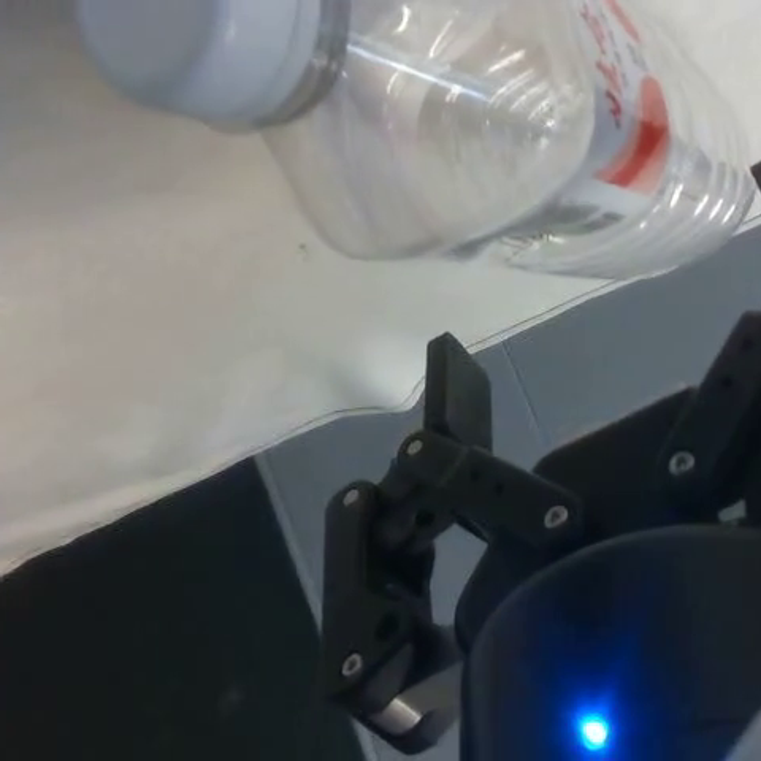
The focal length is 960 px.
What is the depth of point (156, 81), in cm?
13.2
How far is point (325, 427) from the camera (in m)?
1.448
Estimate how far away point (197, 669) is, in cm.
114.9
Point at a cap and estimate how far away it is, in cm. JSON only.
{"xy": [222, 62], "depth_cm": 13.1}
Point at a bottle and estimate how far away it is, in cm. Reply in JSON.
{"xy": [546, 135], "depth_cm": 17.8}
